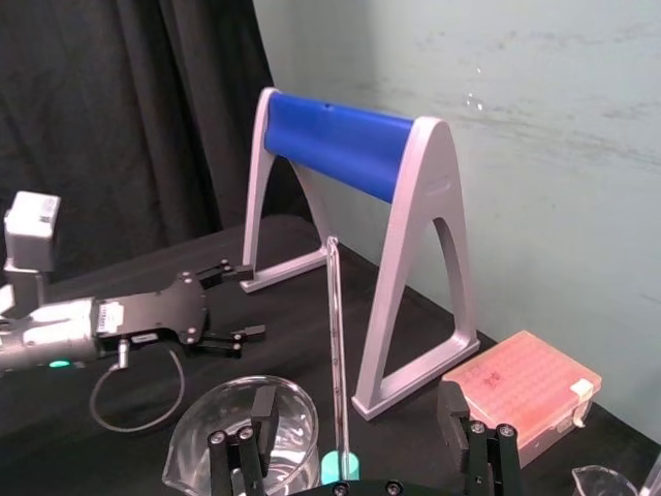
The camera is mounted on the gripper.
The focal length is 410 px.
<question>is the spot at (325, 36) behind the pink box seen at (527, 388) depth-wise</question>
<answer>yes</answer>
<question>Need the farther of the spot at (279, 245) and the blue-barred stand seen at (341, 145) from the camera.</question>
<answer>the spot at (279, 245)</answer>
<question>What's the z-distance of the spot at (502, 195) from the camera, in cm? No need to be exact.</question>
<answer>approximately 73 cm</answer>
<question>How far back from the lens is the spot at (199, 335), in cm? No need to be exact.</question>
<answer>approximately 37 cm</answer>
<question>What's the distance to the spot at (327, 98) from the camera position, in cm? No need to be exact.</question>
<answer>approximately 108 cm</answer>
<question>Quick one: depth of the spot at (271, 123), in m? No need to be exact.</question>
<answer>approximately 0.51 m</answer>
